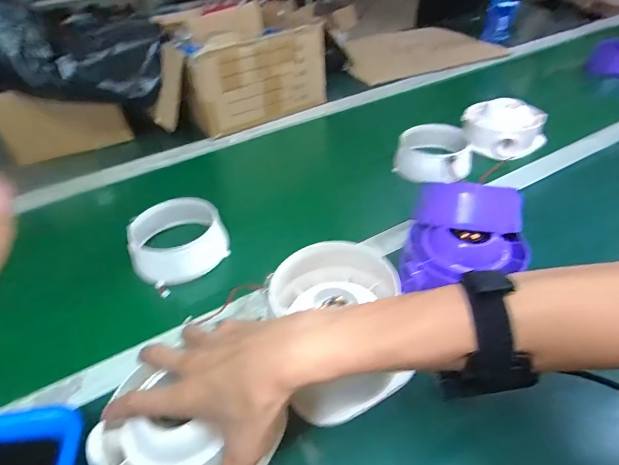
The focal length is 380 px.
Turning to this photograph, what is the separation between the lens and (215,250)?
0.517m

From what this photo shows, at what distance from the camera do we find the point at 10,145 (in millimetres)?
701

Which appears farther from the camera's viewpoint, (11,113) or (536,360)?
(11,113)

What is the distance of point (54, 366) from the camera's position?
24.24 inches

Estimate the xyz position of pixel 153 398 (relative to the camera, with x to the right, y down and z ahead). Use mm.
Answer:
(-115, 123, 278)

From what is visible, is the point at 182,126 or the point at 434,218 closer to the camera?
the point at 434,218

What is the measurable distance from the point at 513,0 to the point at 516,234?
950 millimetres

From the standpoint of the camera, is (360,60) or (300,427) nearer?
(300,427)

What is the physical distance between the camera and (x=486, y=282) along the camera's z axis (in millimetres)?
228

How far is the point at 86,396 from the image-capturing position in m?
0.364

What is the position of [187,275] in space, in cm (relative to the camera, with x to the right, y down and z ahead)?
(-16.3, 5.7, 49.9)

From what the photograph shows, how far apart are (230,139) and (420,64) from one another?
68.4cm

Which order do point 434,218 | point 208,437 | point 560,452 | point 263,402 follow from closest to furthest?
point 263,402
point 208,437
point 560,452
point 434,218

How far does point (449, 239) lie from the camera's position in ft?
1.364

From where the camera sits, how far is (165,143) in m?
0.790

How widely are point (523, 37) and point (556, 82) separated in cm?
62.2

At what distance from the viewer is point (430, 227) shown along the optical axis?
441 mm

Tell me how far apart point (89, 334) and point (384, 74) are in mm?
1024

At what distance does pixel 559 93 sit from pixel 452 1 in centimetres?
75.0

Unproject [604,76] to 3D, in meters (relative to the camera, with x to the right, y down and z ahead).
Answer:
(0.766, -0.404, 0.974)

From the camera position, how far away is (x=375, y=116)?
0.886 meters

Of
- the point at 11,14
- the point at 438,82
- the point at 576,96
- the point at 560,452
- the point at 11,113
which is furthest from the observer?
the point at 576,96

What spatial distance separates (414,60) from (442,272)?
3.099 ft
